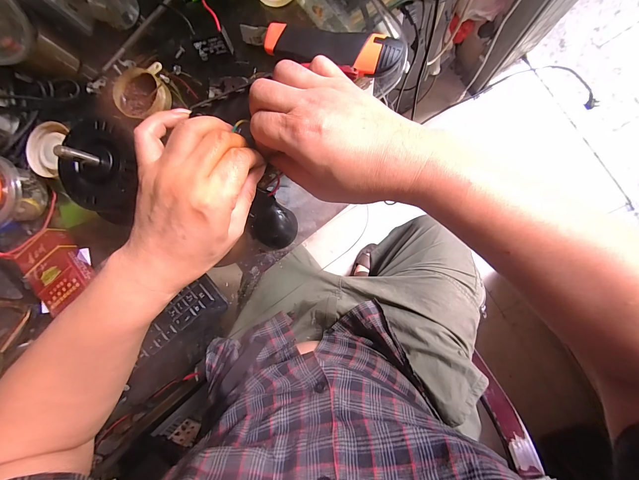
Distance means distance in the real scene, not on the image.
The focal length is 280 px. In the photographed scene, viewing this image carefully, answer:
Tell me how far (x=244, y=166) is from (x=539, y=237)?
21.7cm

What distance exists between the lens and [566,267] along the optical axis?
0.18 m

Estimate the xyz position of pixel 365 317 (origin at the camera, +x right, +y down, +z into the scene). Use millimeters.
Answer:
(78, 130, 464)

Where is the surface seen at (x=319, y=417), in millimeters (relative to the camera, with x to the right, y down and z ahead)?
(0, 185, 288)

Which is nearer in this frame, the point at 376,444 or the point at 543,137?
the point at 376,444

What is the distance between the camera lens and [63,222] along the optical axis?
37.5cm

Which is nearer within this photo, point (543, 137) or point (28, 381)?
point (28, 381)

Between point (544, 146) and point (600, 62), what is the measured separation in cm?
52.9

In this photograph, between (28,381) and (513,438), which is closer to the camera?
(28,381)

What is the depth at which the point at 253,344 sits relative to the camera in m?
0.46

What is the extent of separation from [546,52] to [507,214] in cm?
162.9

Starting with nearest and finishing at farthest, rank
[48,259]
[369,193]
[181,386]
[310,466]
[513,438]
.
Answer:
[369,193] → [310,466] → [48,259] → [513,438] → [181,386]

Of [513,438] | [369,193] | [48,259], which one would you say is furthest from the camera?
[513,438]

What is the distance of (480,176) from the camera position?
1.22 m

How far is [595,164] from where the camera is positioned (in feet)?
3.57

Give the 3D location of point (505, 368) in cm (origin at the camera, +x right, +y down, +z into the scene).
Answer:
(71.8, 49.4, 106.5)

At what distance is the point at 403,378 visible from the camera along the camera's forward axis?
414mm

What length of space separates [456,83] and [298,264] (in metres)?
1.06

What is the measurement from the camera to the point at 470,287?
1.663 ft

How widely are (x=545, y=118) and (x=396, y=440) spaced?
1.36 meters

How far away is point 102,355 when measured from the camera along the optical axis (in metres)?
0.24

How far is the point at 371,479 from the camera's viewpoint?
9.50 inches

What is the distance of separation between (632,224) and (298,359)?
55.06 inches
